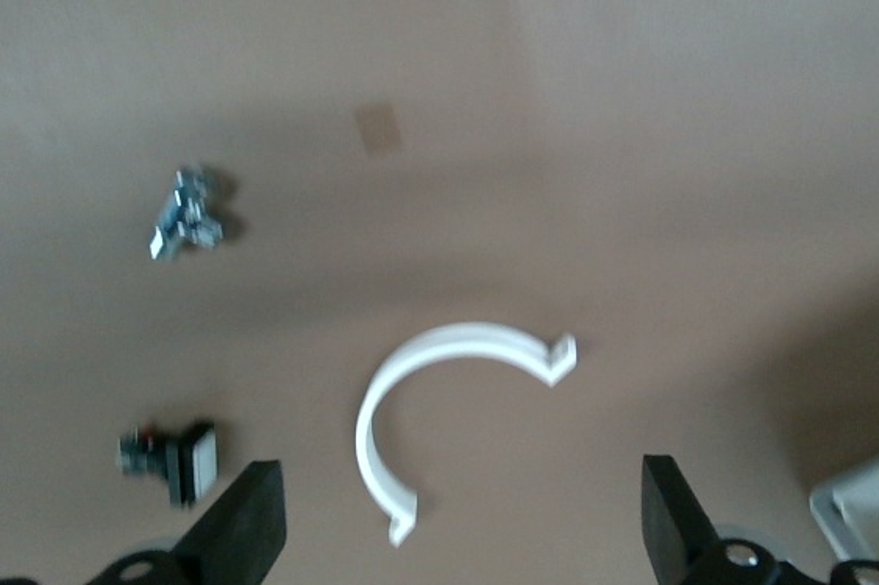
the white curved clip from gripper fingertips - 24 cm
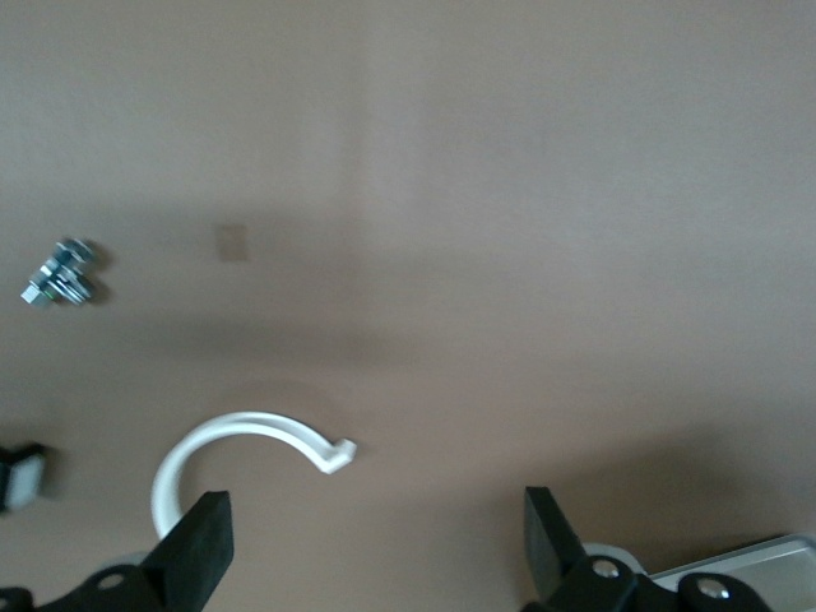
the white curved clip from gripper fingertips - 26 cm
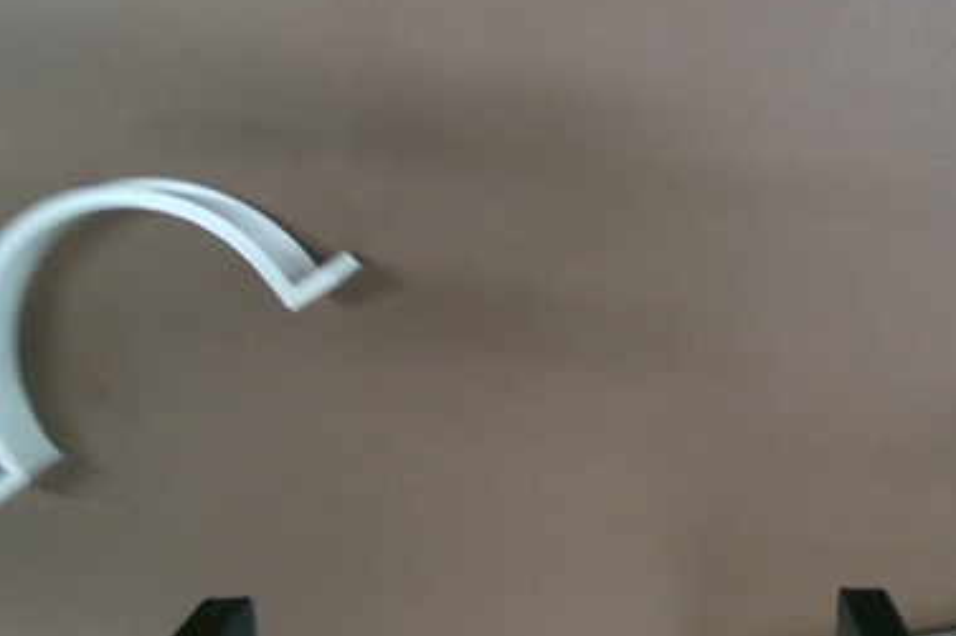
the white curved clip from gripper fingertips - 36 cm
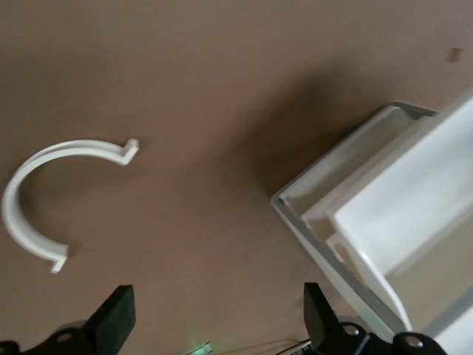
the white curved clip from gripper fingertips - 29 cm
